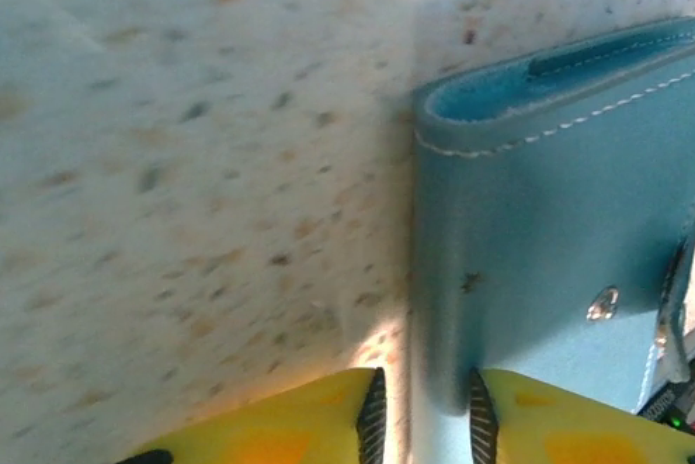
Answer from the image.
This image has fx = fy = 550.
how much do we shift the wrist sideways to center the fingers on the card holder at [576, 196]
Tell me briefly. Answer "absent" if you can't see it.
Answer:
For the card holder at [576, 196]: 2.3cm right.
